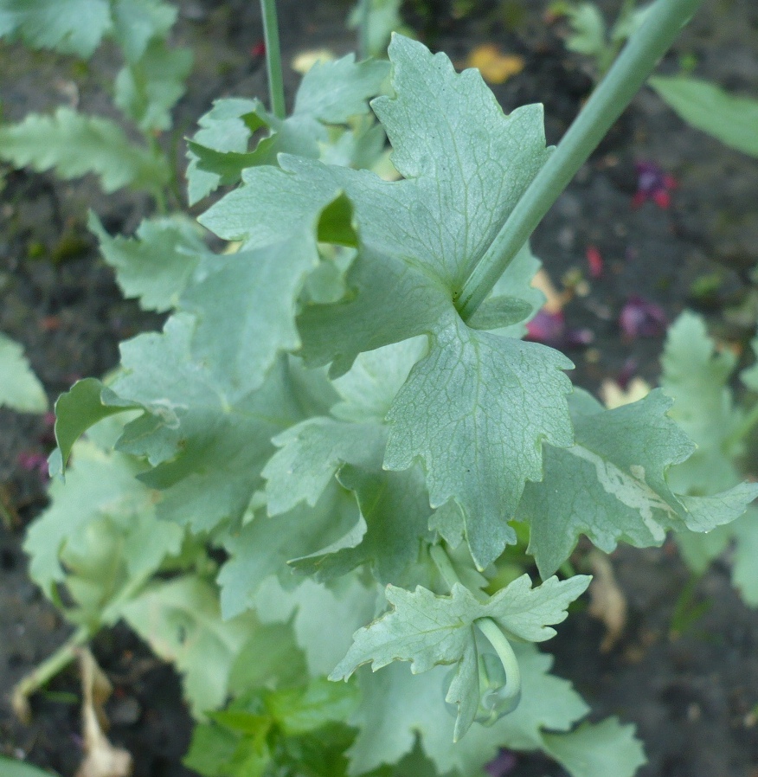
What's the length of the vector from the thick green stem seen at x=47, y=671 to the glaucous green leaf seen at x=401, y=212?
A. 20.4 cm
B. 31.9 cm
B
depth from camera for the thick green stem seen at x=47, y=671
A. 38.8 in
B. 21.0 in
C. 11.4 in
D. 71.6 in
B
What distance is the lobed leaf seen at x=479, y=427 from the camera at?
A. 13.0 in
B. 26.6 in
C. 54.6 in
A
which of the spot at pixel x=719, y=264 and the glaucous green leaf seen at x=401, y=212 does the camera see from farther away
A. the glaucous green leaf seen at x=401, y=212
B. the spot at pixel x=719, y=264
B
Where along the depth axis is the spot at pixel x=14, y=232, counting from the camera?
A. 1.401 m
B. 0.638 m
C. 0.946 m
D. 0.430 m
B
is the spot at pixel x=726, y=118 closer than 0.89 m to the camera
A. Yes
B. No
A
